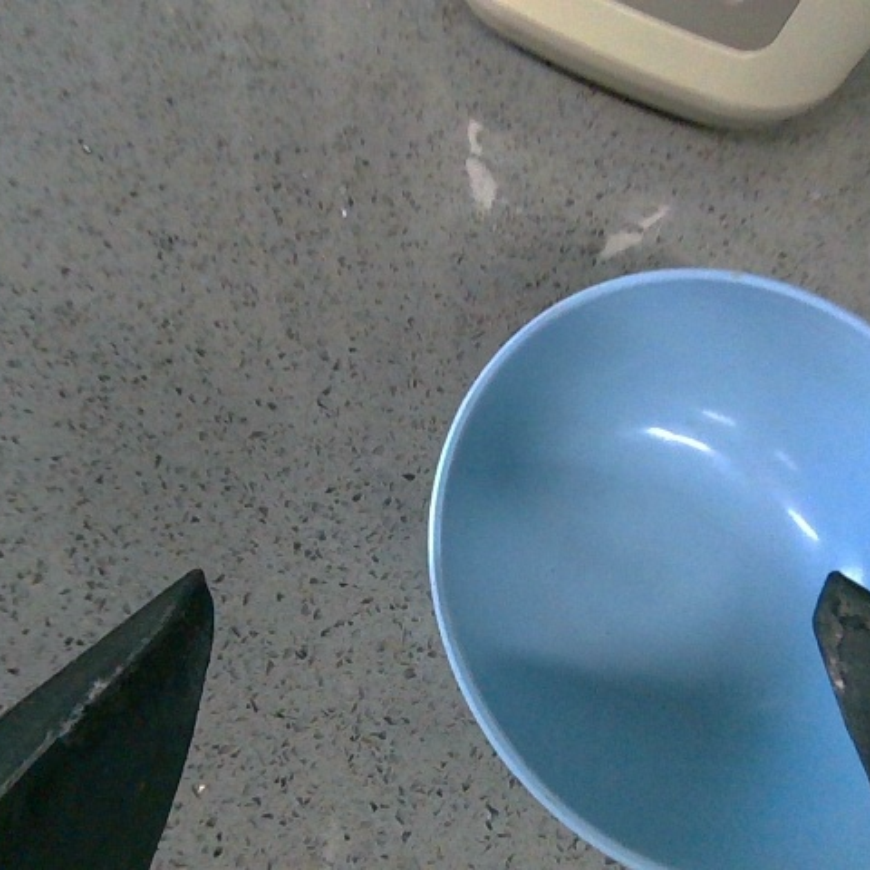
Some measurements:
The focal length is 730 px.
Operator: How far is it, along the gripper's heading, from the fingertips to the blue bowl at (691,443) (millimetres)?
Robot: 106 millimetres
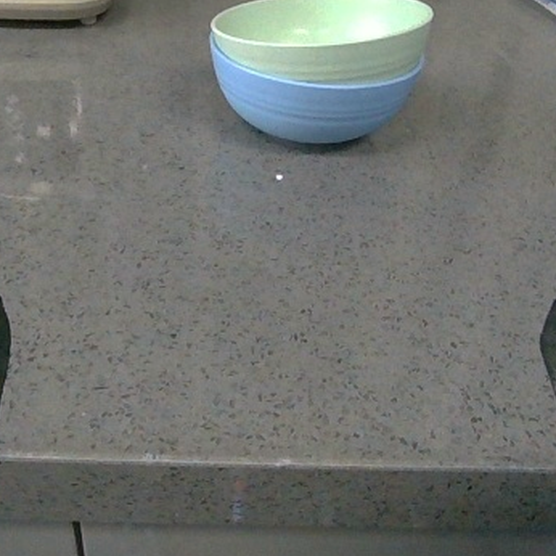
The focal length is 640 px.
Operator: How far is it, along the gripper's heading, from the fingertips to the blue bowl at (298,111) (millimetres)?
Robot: 261 millimetres
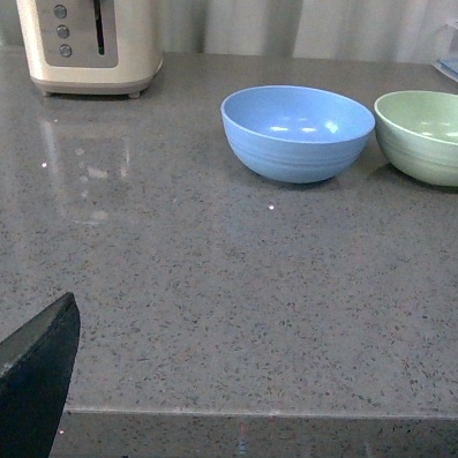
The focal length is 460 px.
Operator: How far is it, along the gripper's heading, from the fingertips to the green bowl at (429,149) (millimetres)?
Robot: 272 millimetres
